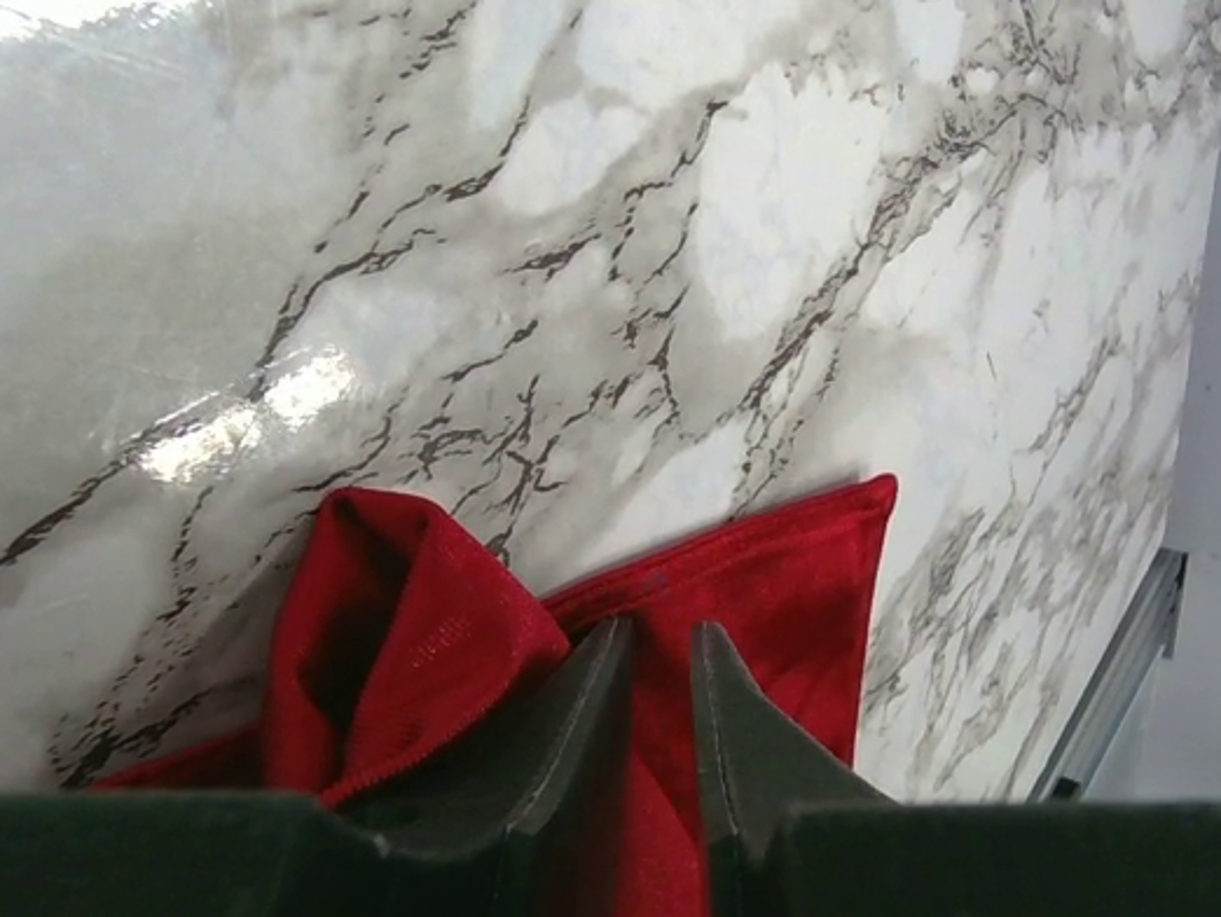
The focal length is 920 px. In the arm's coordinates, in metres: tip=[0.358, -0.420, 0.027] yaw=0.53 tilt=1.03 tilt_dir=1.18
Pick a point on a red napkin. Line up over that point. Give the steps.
Red napkin: at (405, 630)
Spot straight below the gripper: (616, 627)
Gap right in the image ~ -0.046 m
Gap up in the image ~ 0.019 m
Image right, in the arm's axes = (cos(yaw), sin(yaw)) = (cos(0.53), sin(0.53)) = (0.863, 0.506)
Image up, in the arm's axes = (-sin(yaw), cos(yaw)) = (-0.506, 0.863)
Move = gap right * image right + gap up * image up = -0.046 * (0.863, 0.506) + 0.019 * (-0.506, 0.863) = (-0.049, -0.007) m
Target = tip + move = (0.358, -0.420) + (-0.049, -0.007) = (0.309, -0.427) m
Length of the move = sqrt((-0.049)**2 + (-0.007)**2) = 0.049 m
Lined up before the move (within 0.02 m)? 0.049 >= 0.02, so no
